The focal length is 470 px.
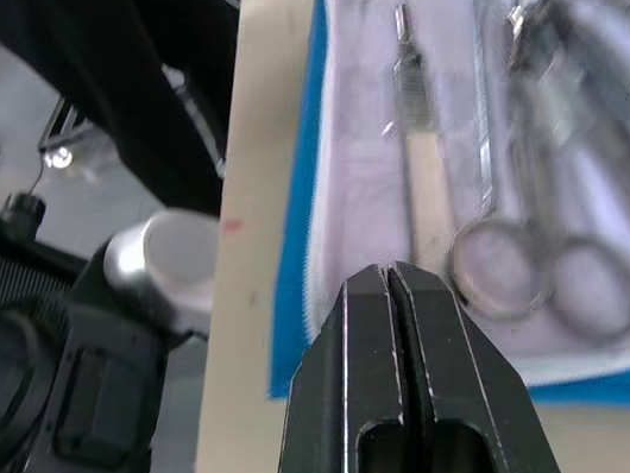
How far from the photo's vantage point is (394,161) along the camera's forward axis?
124 mm

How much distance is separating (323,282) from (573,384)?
5.7 cm

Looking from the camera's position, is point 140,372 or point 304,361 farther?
point 140,372

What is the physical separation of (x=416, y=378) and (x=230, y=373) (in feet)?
0.277

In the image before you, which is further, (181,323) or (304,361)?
(181,323)

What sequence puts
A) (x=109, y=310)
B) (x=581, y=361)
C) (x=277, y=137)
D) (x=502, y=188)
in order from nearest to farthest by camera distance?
(x=581, y=361), (x=502, y=188), (x=277, y=137), (x=109, y=310)

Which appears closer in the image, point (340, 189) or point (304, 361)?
point (304, 361)

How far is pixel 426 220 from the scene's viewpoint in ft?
0.370

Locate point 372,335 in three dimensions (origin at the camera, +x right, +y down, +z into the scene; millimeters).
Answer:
(8, 14, 67)

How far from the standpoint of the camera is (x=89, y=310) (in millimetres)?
291

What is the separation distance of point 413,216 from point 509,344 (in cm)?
3.7

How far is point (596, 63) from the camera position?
0.124 m

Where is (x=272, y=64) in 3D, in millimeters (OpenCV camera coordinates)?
(-20, -82, 225)

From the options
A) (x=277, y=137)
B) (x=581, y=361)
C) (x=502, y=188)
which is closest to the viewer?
(x=581, y=361)

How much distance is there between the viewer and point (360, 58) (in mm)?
147

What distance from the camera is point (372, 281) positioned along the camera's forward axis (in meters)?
0.083

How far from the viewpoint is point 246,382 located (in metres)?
0.130

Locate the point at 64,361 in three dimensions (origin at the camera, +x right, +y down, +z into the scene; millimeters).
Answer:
(-135, 68, 254)

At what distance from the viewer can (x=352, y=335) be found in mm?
67

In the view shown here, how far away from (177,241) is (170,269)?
0.028m

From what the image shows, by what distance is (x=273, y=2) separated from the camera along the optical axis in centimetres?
26.7

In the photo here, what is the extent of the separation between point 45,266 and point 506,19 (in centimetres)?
49.7
